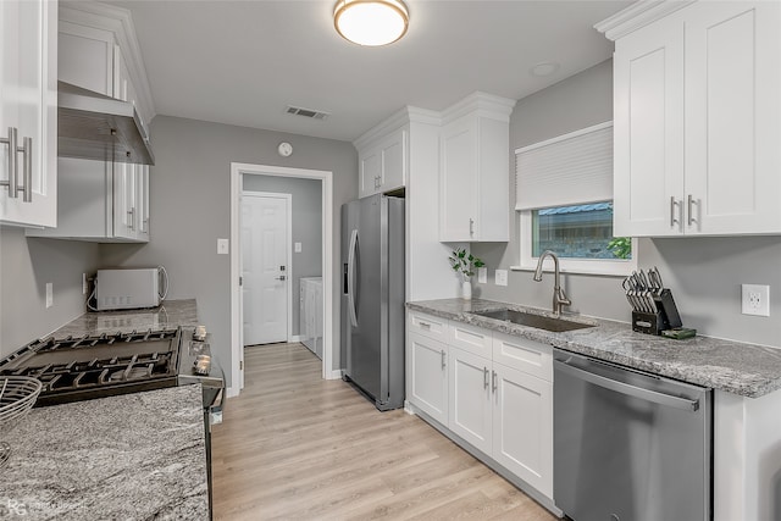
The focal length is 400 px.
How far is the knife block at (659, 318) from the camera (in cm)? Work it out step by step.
Edge pixels: (631, 325), (677, 309)
Real size ≈ 22.7 cm
Apparent size = √((677 - 631)² + (325 - 309)²) = 49 px
Depth = focal length · real size / apparent size = 400 · 22.7 / 49 = 185.3 cm
